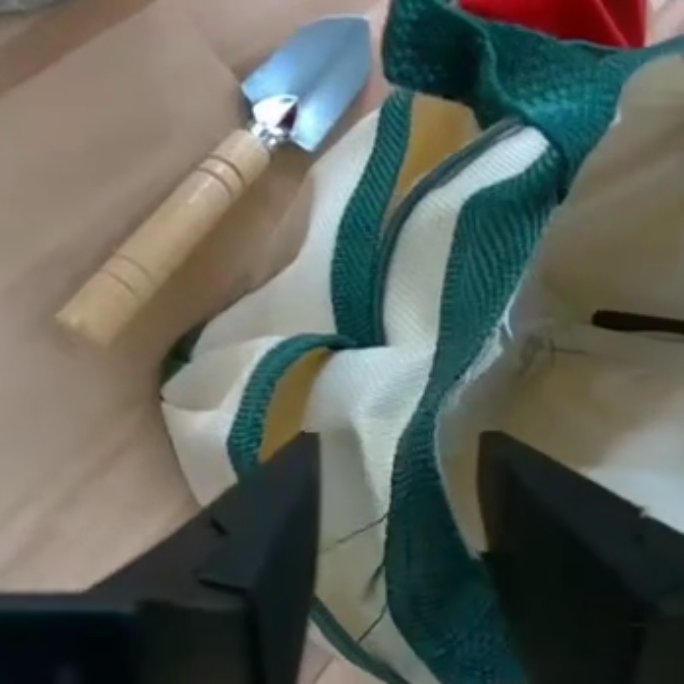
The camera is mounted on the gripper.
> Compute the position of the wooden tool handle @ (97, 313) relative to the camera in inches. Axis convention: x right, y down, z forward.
(-2.9, -0.5, 7.5)
